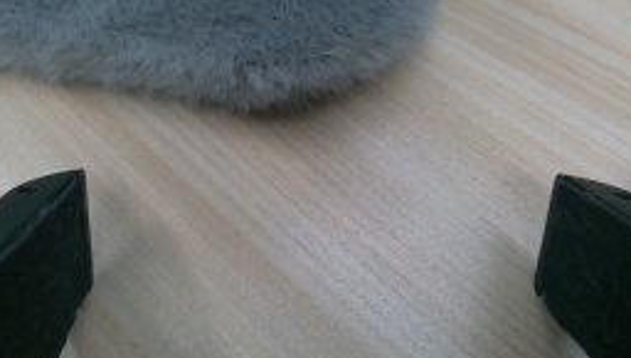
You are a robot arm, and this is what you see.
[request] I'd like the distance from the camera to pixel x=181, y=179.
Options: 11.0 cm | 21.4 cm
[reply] 11.0 cm
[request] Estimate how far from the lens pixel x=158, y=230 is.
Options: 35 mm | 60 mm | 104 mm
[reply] 104 mm
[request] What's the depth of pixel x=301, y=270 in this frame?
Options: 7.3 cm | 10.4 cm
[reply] 10.4 cm
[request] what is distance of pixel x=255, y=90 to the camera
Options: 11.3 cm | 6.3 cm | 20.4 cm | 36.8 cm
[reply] 11.3 cm
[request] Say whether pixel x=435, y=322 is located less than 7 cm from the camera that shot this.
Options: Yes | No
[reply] No
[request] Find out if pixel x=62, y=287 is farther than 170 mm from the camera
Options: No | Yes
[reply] No
